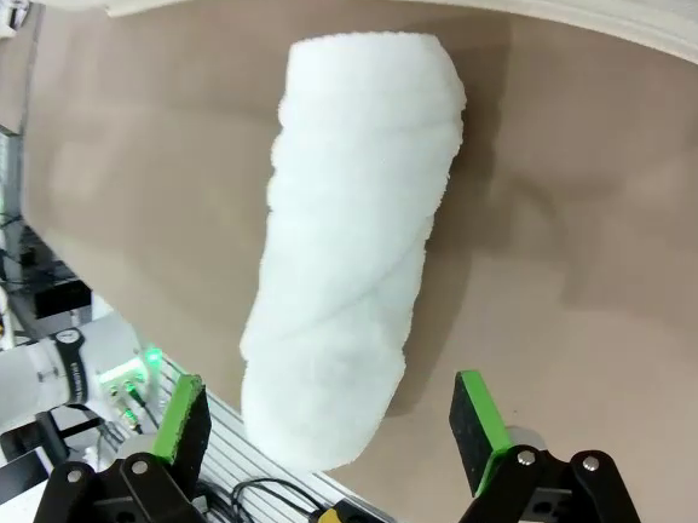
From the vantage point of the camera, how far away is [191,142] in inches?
12.71

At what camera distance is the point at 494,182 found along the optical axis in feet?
0.668

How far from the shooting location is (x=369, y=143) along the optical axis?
156mm

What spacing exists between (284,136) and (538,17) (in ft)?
0.435

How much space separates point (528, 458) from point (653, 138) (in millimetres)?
152

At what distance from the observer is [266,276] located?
0.641 feet

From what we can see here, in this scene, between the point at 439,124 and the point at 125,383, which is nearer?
the point at 439,124

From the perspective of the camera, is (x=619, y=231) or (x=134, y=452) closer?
(x=134, y=452)

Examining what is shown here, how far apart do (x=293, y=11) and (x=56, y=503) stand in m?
0.284

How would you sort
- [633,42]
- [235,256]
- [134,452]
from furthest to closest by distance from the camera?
[235,256], [633,42], [134,452]

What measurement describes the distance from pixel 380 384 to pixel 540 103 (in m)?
0.151

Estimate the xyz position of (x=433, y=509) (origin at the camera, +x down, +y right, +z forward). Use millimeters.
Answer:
(158, 55, 248)

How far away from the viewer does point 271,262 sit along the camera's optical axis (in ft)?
0.627

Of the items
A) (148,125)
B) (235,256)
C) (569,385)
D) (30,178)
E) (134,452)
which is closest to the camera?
(134,452)

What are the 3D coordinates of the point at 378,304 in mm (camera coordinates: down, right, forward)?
(17, 12, 176)

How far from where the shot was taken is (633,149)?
16.4 cm

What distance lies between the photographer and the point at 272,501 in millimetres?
561

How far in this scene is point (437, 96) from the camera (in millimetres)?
157

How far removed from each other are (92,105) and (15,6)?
1362 millimetres

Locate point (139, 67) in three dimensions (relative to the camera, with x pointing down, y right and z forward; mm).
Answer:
(-185, -196, 355)

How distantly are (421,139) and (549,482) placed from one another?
0.123 m

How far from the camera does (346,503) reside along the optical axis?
48.4 centimetres

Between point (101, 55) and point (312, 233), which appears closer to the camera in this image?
point (312, 233)
